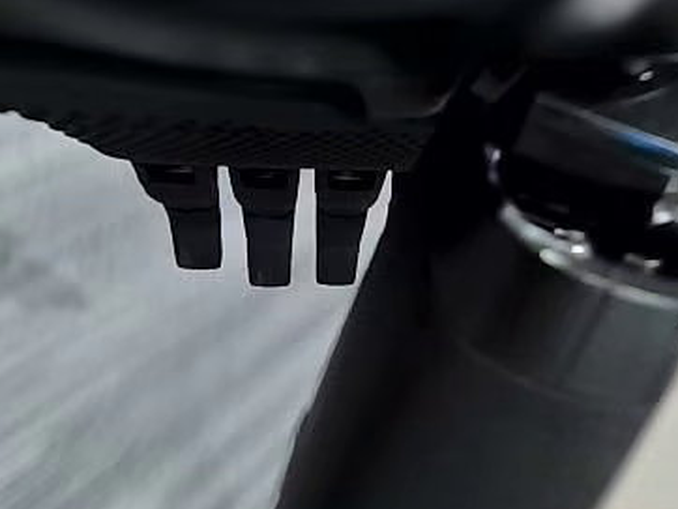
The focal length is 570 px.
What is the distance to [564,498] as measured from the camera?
0.213ft

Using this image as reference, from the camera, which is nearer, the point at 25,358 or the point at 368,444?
the point at 368,444

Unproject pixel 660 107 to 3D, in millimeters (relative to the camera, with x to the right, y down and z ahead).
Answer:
(31, -14, 57)

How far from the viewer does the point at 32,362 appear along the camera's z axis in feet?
1.892

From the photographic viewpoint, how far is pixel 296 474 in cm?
8.2

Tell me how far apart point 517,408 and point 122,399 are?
0.634 m

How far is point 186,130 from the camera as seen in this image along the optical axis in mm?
75

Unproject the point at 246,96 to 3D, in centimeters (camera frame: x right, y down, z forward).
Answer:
(-1.0, -1.7, 6.2)

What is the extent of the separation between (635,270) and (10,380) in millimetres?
634

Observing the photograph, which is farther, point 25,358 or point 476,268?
point 25,358

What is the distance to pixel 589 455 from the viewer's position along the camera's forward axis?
6.2 cm

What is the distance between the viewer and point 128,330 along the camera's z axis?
63.9 centimetres

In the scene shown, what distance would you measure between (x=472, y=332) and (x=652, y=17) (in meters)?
0.033

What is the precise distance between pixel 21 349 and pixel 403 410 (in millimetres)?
614

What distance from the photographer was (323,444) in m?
0.075

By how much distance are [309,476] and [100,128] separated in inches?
2.18

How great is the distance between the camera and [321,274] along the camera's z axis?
15.7 cm

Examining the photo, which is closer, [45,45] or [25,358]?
[45,45]

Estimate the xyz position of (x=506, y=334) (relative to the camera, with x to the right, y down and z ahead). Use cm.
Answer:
(1.7, 0.8, 5.6)

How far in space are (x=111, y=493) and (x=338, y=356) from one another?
625 mm

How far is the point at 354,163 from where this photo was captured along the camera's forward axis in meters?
0.084
